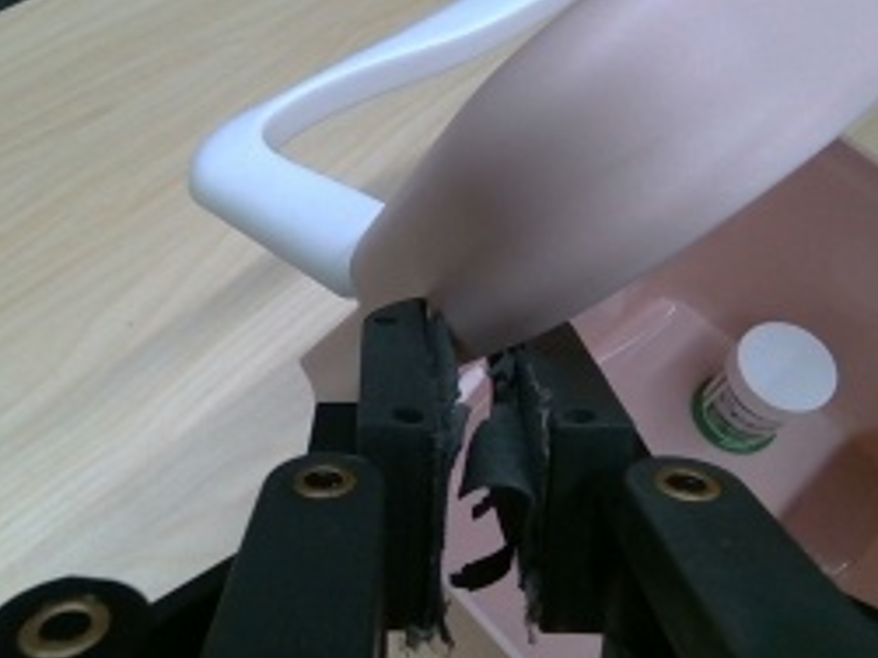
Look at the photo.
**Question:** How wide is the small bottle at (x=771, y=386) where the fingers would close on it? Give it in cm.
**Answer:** roughly 3.5 cm

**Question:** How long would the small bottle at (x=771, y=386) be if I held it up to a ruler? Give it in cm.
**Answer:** roughly 6.3 cm

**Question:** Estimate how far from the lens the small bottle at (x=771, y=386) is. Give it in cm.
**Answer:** roughly 30.2 cm

